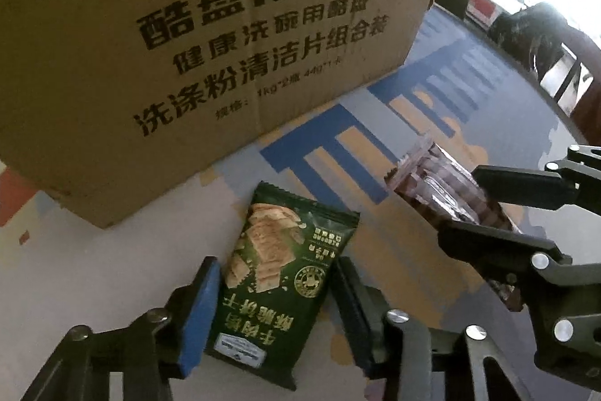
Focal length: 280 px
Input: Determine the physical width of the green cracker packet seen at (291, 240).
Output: About 4.4 centimetres across.
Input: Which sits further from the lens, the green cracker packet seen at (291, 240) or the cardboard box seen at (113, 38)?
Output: The green cracker packet is the farther one.
